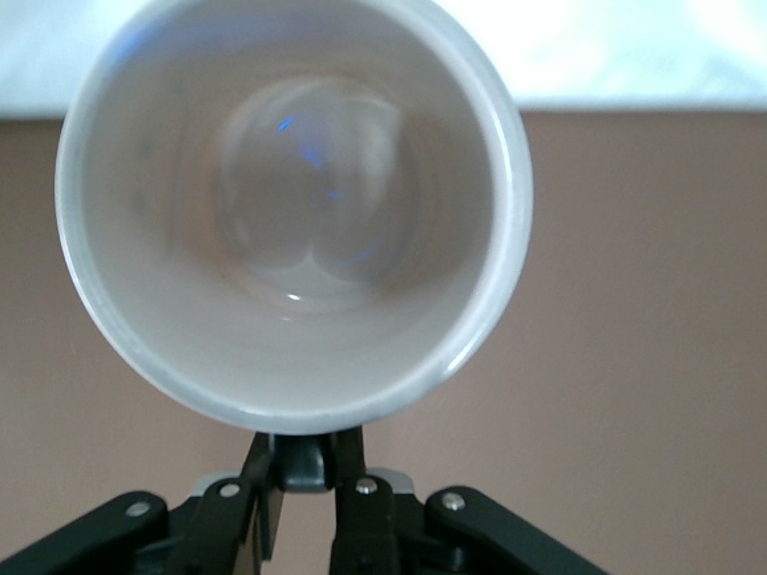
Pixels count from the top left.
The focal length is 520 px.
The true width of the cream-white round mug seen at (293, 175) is 9.8 cm.
